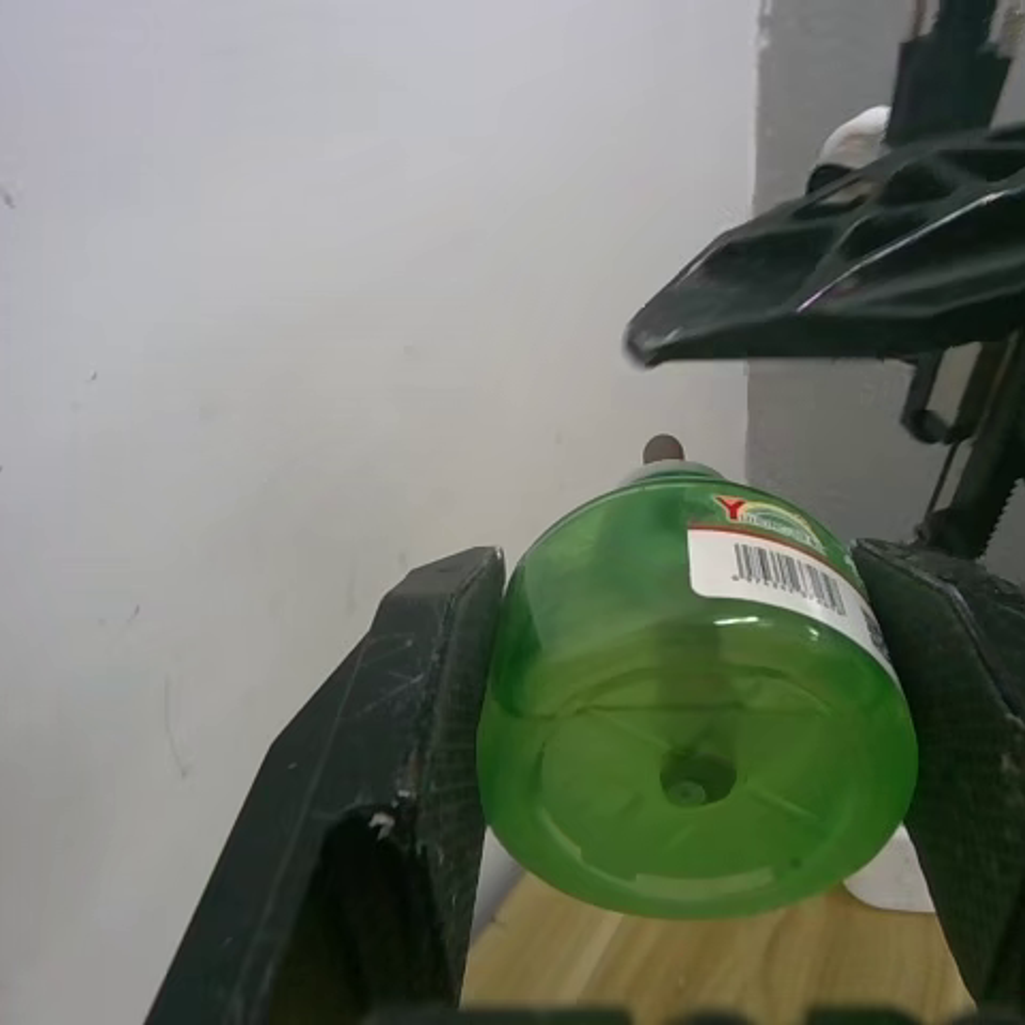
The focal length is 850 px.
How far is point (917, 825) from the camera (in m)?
0.082
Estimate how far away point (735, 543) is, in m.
0.082
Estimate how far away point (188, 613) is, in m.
0.215
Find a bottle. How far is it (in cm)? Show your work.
Location: (697, 697)
Opposite edges: (487, 689), (902, 689)
Span in the image = 902 - 487 = 415 px
True span: about 3.9 cm
Depth = focal length * true span / span in the image = 850 * 3.9 / 415 = 8.0 cm
